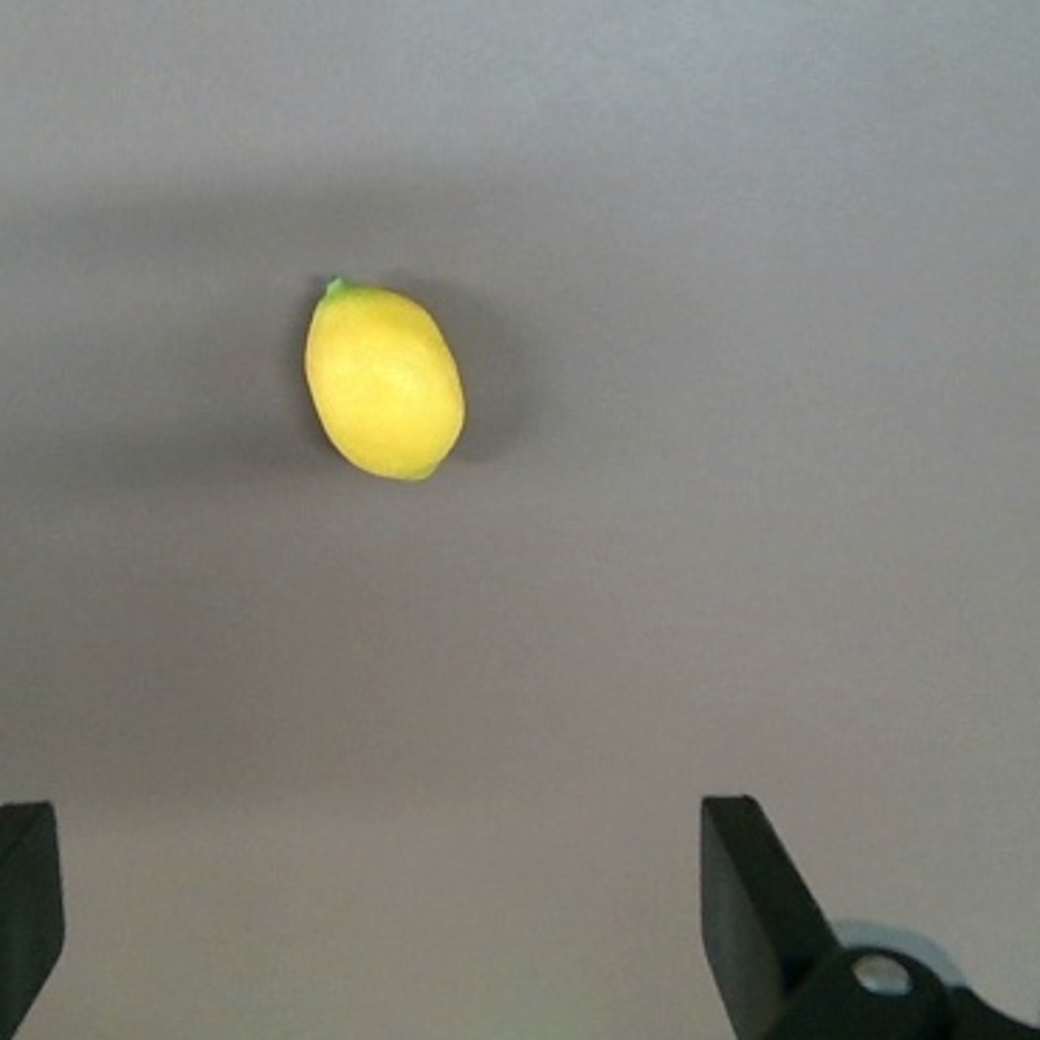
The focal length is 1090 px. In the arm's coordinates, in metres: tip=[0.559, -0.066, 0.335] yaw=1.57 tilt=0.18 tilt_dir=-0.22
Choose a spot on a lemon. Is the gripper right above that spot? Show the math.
Lemon: at (381, 370)
Where the gripper would land: (449, 350)
Gap right in the image: about -0.027 m
Gap up in the image: about -0.004 m
Image right, in the arm's axes = (cos(yaw), sin(yaw)) = (cos(1.57), sin(1.57)) = (0.001, 1.000)
Image up, in the arm's axes = (-sin(yaw), cos(yaw)) = (-1.000, 0.001)
Move = gap right * image right + gap up * image up = -0.027 * (0.001, 1.000) + (-0.004) * (-1.000, 0.001) = (0.004, -0.027) m
New position = tip + move = (0.559, -0.066) + (0.004, -0.027) = (0.563, -0.093) m
Distance to move = sqrt(0.004^2 + (-0.027)^2) = 0.027 m
Lined up (within 0.02 m)? 0.027 >= 0.02, so no
